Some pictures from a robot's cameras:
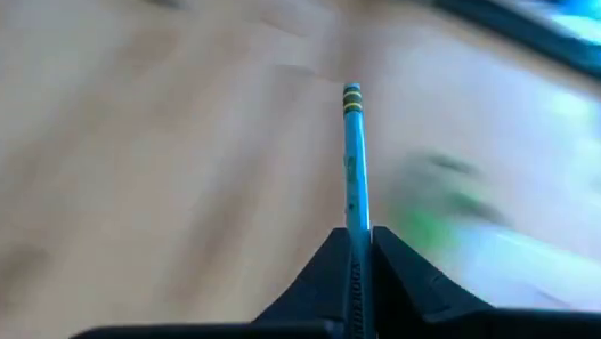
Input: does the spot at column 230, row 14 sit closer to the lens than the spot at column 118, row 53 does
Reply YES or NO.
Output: NO
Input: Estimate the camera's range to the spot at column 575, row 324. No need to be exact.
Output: 3 centimetres
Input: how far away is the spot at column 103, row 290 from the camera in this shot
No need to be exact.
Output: 18 centimetres
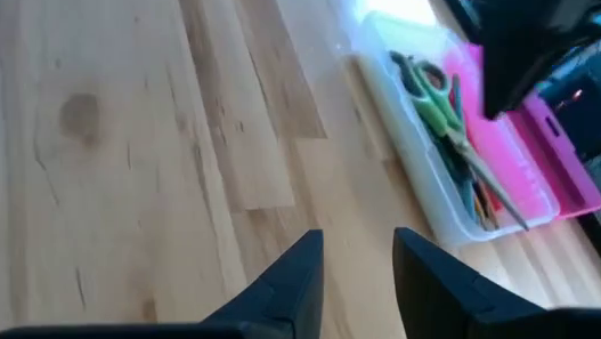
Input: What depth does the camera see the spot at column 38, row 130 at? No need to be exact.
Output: 18 centimetres
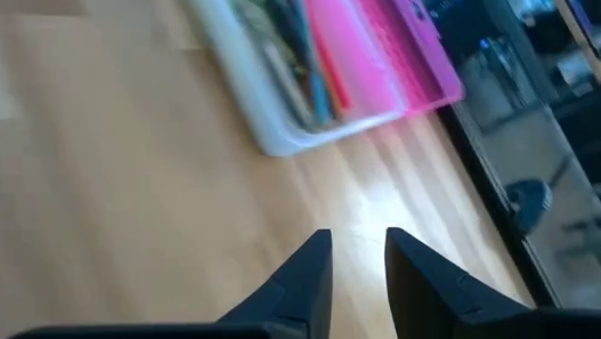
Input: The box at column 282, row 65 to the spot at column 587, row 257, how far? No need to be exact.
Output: 355 centimetres
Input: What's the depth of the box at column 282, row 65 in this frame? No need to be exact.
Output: 27 centimetres
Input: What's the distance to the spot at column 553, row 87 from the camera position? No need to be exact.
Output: 257 centimetres
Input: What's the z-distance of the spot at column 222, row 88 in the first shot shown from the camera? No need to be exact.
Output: 28 centimetres
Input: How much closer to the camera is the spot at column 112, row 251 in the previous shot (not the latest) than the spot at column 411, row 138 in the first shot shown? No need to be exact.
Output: 13 centimetres
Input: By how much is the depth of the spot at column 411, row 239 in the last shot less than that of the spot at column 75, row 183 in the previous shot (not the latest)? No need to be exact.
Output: 8 centimetres
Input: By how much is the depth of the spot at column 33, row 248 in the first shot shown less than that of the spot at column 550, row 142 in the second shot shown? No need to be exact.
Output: 25 centimetres
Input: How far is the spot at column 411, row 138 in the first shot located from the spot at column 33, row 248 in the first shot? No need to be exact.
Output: 25 centimetres
